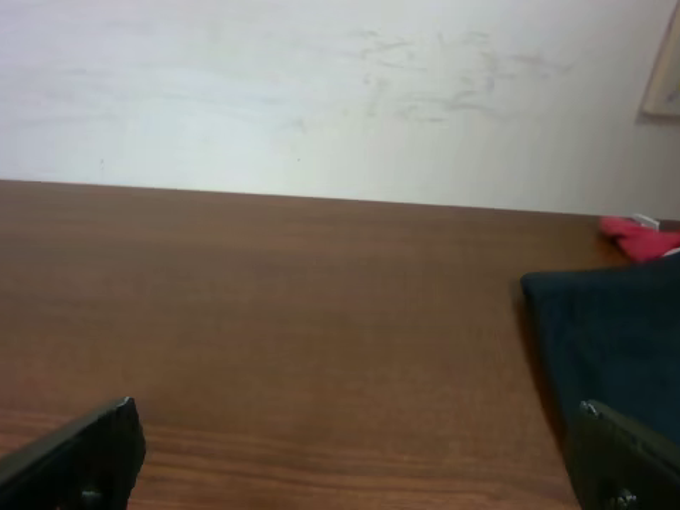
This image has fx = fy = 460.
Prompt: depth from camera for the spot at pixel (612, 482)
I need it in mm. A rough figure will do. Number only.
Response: 79

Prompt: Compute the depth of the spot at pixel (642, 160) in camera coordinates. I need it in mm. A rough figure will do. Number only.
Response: 582

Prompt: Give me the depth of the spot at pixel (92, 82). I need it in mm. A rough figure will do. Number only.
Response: 574

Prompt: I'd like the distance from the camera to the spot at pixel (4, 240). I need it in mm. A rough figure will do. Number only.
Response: 501

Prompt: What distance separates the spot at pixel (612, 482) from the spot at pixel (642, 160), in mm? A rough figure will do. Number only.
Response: 632

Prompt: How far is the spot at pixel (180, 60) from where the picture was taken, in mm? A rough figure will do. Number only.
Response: 556

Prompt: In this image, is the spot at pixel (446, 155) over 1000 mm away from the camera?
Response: No.

